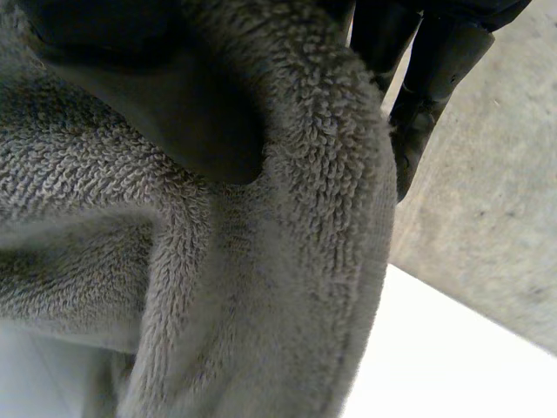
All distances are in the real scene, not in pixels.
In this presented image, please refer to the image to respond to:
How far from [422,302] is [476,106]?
32.0cm

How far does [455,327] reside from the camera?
19.62 inches

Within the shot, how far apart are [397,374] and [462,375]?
0.303ft

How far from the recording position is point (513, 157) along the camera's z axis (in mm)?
509

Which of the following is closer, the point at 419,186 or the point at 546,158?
the point at 546,158

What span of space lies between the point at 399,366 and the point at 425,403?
1.89 inches

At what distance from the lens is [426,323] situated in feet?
1.59

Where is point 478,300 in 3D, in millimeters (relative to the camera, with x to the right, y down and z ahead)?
(333, 155, 557)

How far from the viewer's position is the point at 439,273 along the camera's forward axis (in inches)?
23.33

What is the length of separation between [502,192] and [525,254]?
9.8cm

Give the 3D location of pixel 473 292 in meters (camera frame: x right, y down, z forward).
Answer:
(0.327, 0.142, 0.560)

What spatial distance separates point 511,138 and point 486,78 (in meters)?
0.10

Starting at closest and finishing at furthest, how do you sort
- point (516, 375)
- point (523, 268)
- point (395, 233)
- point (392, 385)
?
point (392, 385)
point (516, 375)
point (523, 268)
point (395, 233)

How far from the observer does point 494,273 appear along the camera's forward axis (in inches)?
21.19

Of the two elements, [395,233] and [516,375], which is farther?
[395,233]

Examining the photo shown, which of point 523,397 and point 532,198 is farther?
point 532,198

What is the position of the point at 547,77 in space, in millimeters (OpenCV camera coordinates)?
(380, -180, 474)

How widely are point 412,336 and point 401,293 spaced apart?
110mm

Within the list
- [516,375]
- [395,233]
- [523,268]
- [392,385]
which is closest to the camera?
[392,385]

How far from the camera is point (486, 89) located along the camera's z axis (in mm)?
524

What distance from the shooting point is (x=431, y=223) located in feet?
1.95

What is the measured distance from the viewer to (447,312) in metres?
0.53

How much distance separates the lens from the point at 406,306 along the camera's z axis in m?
0.52
